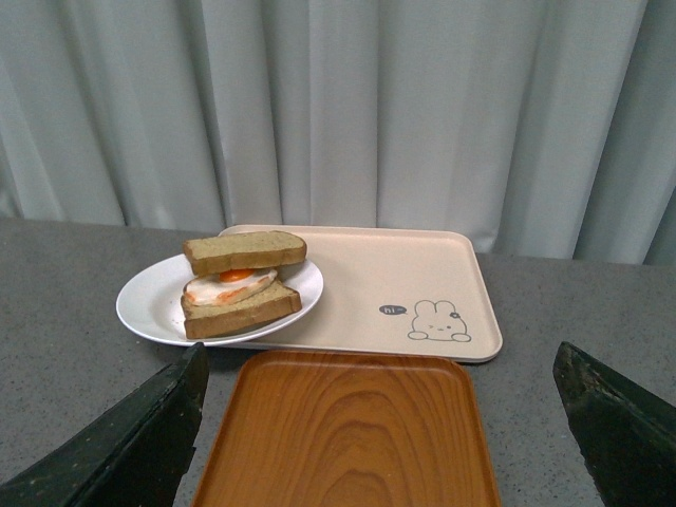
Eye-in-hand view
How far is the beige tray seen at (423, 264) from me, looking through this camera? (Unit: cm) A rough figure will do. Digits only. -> 58
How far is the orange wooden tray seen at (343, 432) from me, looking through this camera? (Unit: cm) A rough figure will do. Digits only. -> 36
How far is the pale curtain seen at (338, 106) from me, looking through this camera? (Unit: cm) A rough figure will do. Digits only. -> 54
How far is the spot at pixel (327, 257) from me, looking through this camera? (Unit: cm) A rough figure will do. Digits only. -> 60
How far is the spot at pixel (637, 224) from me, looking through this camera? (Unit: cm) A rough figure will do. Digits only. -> 57
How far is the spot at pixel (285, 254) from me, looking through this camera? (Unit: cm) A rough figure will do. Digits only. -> 49
